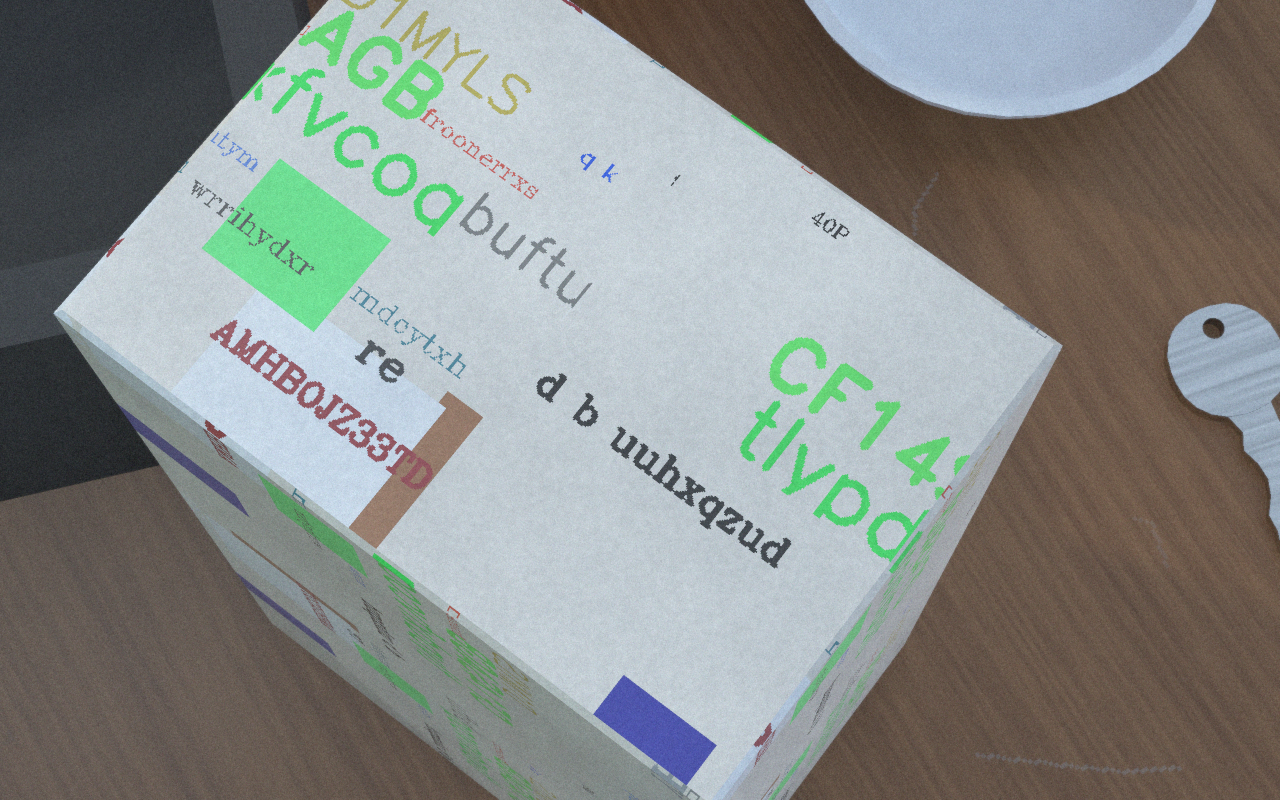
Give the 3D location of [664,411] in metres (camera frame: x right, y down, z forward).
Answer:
(0.003, 0.001, 0.267)

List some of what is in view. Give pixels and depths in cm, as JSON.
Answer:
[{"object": "key", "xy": [1233, 384], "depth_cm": 44.2}]

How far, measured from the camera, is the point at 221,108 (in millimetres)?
458

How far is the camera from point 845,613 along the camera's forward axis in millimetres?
260

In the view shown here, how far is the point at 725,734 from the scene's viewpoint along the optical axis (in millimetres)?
257

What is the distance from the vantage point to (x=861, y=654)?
0.318 meters

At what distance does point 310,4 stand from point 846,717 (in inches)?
6.68

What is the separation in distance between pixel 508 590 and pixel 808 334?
4.3 cm

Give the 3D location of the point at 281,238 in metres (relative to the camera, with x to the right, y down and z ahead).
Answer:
(-0.040, -0.018, 0.273)

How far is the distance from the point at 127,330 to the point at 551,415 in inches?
1.87

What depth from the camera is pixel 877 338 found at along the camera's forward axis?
269 mm

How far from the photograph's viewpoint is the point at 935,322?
270 mm

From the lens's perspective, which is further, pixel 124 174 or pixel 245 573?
pixel 124 174

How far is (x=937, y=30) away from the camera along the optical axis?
46.1 centimetres

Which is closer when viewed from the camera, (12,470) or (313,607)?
(313,607)

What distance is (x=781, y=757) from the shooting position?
12.10 inches

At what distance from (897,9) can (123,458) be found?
0.540ft

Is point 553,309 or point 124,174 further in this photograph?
point 124,174
